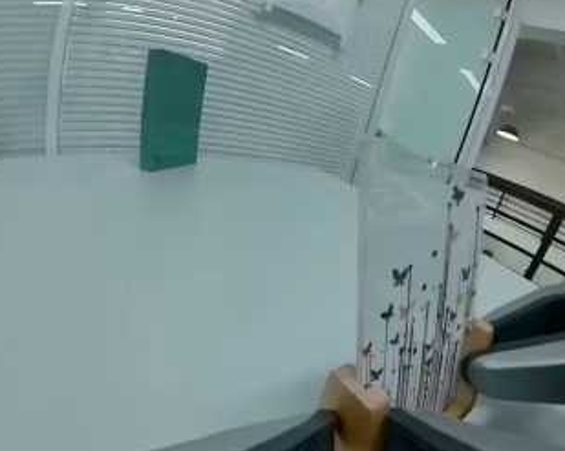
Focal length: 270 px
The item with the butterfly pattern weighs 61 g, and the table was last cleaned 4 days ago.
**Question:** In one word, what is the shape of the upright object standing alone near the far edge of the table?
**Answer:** Rectangular

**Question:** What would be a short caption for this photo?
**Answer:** Gripper holding a butterfly-patterned container

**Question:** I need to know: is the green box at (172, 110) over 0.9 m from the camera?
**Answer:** No

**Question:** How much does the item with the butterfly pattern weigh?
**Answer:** 61 g

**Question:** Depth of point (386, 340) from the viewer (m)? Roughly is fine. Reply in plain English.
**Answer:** It's about 0.10 m away.

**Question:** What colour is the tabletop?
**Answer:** White

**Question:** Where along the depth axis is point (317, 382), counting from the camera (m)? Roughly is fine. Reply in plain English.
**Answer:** Close to 0.17 m.

